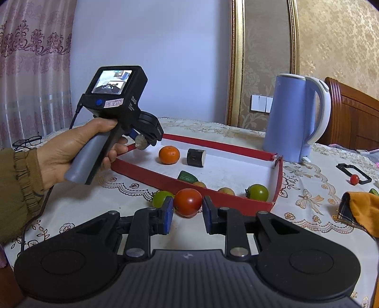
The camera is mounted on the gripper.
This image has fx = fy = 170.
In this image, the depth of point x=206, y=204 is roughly 12 cm.
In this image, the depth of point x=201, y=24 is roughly 86 cm.
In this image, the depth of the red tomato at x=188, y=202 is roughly 13 cm.
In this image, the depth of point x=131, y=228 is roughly 7 cm.
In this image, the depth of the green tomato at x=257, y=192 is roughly 24 cm.
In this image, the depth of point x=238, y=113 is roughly 94 cm.
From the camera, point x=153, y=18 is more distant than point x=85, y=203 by 64 cm.
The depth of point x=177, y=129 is 65 cm.
